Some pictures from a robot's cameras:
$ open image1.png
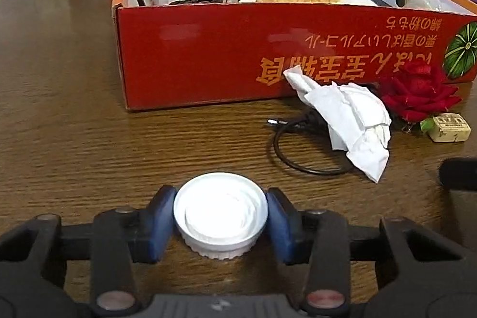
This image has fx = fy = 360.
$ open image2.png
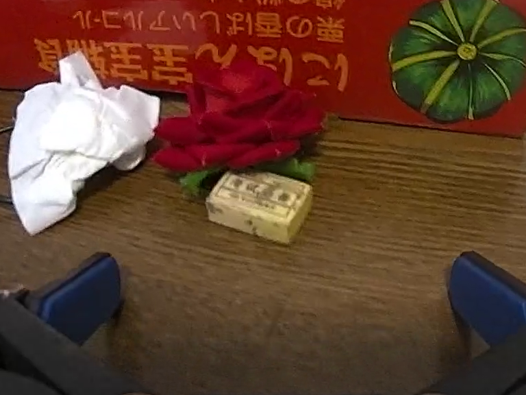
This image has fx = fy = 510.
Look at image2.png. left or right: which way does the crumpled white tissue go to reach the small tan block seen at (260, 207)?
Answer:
right
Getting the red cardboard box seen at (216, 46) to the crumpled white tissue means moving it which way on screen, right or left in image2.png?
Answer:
left
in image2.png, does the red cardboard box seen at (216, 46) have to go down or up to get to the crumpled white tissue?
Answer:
down
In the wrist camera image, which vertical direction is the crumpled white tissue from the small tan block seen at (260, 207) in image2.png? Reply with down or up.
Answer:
up
